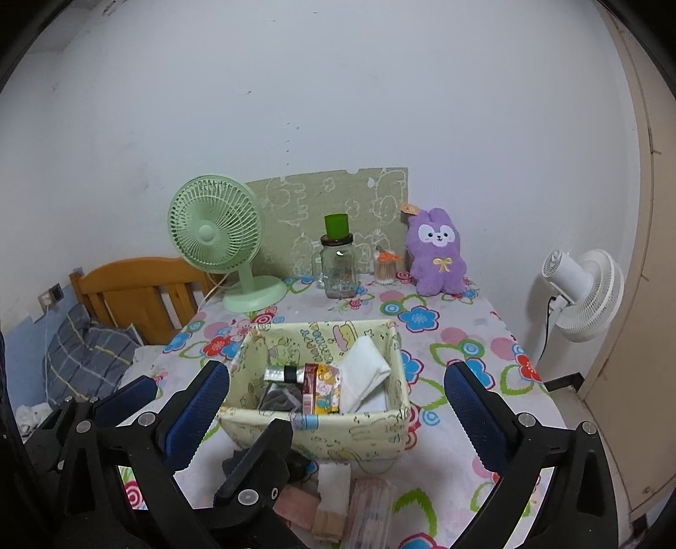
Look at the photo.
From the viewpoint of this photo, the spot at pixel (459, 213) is 62.4 cm away.
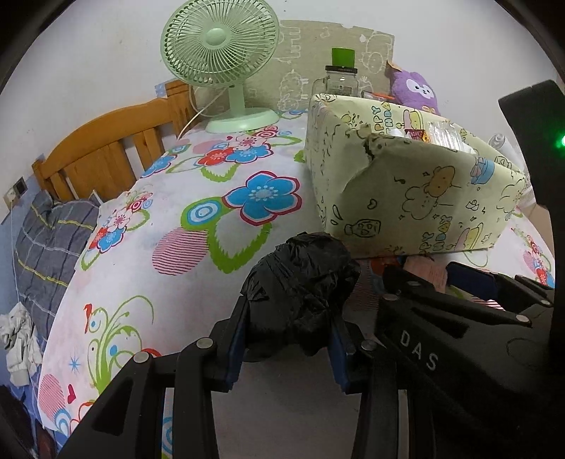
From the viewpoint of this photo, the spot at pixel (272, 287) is 10.0 cm away.
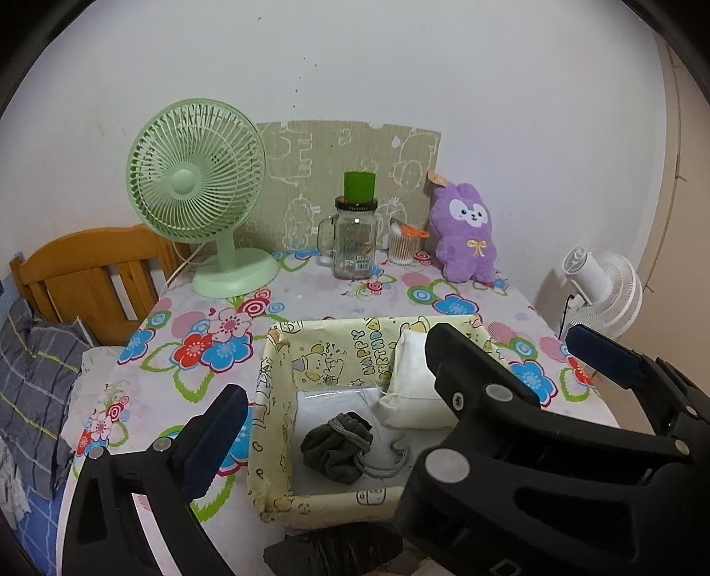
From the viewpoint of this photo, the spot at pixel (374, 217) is 43.5 cm away.
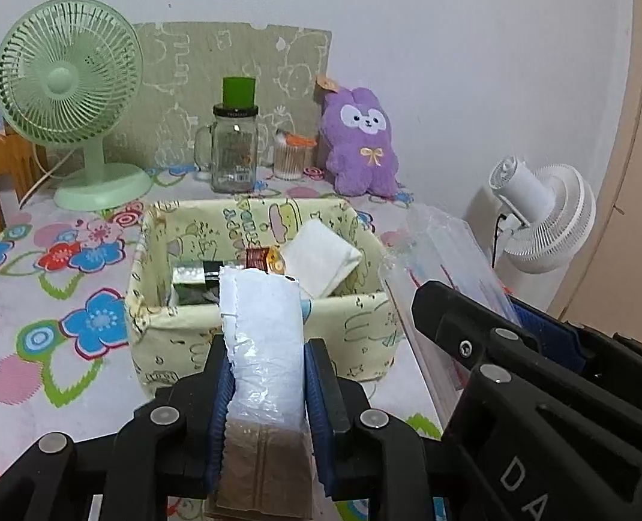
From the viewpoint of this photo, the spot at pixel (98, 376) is 25.4 cm away.
